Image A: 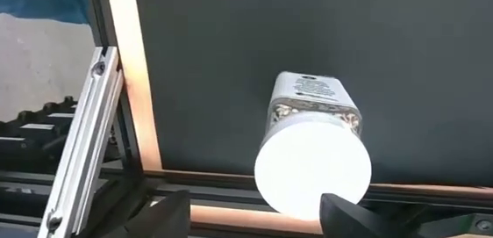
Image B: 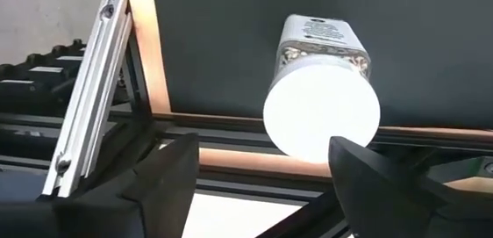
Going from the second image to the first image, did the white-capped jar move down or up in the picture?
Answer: Down
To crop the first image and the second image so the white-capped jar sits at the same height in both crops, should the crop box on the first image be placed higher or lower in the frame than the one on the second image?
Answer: Lower
